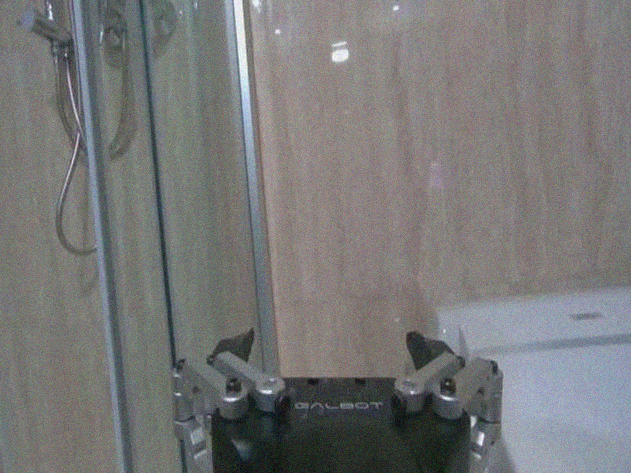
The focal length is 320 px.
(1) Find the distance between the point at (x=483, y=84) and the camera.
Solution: 71.7 centimeters
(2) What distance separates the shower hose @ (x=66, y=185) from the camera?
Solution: 85.2 centimeters
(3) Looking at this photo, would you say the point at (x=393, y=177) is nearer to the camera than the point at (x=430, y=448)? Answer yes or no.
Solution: No
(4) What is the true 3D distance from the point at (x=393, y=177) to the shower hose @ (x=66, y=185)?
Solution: 86.7 centimeters
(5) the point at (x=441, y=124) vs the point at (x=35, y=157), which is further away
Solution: The point at (x=35, y=157)
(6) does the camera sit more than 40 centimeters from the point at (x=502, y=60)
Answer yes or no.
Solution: Yes
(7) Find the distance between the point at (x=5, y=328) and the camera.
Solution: 90.6 centimeters
